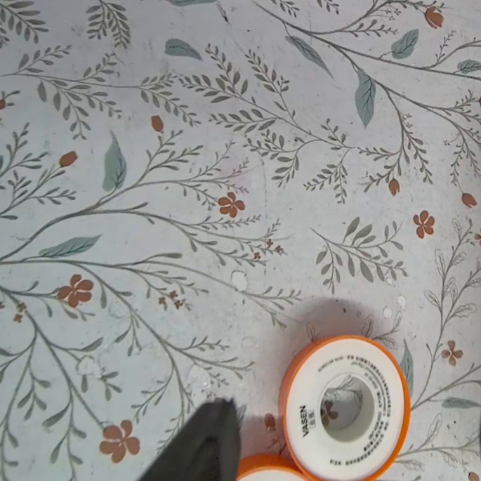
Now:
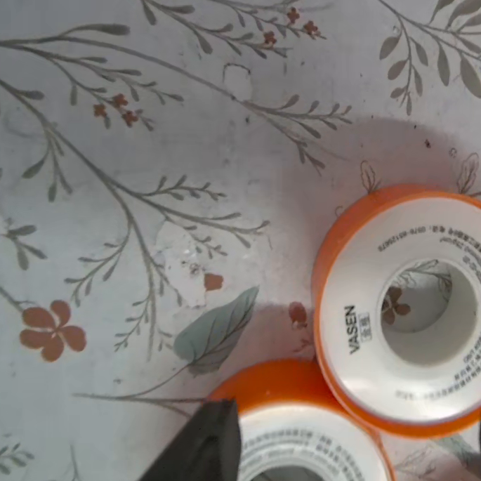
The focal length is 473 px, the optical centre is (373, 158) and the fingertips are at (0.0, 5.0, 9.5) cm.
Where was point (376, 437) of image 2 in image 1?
out of view
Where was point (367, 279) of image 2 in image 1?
[312, 390]
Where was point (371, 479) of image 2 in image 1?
out of view
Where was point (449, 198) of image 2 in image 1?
[355, 339]
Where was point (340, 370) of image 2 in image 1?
[297, 447]
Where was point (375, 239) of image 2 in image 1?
[315, 365]
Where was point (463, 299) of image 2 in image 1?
[367, 403]
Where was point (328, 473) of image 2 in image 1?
out of view
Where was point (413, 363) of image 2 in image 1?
[339, 441]
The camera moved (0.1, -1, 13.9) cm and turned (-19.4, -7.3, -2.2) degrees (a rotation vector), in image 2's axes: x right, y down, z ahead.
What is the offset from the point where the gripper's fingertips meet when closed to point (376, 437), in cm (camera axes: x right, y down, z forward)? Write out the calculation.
In image 1: out of view, so can't triangulate
Depth by eye ≈ 14.2 cm
Right of the camera ≈ 0.1 cm
Down from the camera ≈ 7.9 cm
From the fingertips = (right, down, depth) − fingertips = (0.1, 7.9, 14.2) − (0.0, 5.0, 9.5) = (0.1, 2.9, 4.7) cm
Would the fingertips close on that exact spot? no
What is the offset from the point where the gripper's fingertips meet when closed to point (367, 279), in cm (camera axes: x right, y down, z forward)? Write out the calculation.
In image 1: (312, 390)
Lens distortion: small, but non-square pixels can throw off triangulation
Depth by eye ≈ 13.6 cm
Right of the camera ≈ -0.2 cm
Down from the camera ≈ 3.3 cm
From the fingertips = (right, down, depth) − fingertips = (-0.2, 3.3, 13.6) − (0.0, 5.0, 9.5) = (-0.2, -1.7, 4.1) cm
Would the fingertips close on that exact spot? no
